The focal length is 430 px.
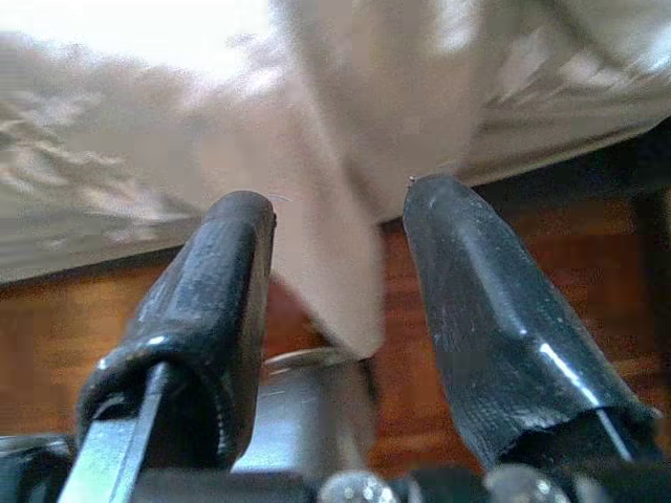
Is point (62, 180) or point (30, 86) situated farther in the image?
point (62, 180)

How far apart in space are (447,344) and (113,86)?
0.150 metres

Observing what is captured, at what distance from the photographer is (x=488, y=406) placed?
0.062 meters

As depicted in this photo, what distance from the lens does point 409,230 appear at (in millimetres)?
101

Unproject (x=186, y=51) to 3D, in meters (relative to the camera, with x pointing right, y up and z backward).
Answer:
(-0.049, 0.064, -0.138)

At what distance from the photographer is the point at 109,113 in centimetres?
16.9

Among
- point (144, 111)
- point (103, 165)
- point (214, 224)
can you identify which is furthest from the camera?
point (103, 165)

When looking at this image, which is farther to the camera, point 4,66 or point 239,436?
point 4,66

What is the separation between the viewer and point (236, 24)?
0.437ft

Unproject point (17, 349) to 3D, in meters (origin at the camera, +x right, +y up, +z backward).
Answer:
(-0.657, -0.210, -0.868)

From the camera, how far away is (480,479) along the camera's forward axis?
0.054m

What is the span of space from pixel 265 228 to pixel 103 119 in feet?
0.442

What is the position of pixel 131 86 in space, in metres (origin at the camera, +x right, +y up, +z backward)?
(-0.073, 0.058, -0.151)

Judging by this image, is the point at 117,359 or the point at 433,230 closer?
the point at 117,359

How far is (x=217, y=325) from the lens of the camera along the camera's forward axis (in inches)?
2.26

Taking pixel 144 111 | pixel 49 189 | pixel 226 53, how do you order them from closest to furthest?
pixel 226 53
pixel 144 111
pixel 49 189

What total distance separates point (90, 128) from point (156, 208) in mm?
105

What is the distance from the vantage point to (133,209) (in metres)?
0.295

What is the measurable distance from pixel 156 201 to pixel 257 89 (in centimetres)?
17.2

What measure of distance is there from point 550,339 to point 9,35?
201 mm

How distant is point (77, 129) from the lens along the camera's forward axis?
0.197 metres

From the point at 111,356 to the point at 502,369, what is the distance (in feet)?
0.178

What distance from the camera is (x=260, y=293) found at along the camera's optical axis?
0.074m
